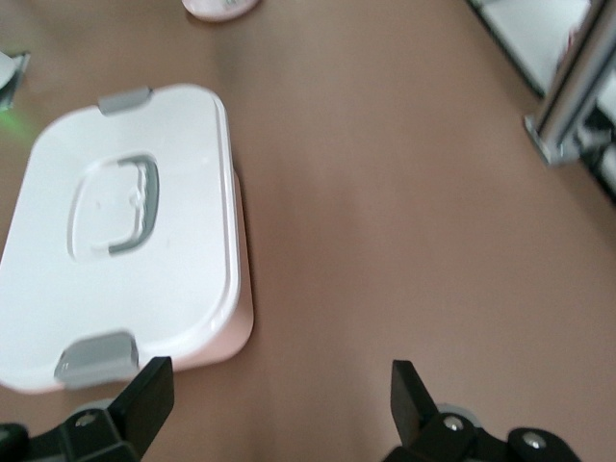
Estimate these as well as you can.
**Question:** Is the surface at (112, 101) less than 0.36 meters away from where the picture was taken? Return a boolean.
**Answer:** False

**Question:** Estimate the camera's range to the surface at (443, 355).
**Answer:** 0.403 meters

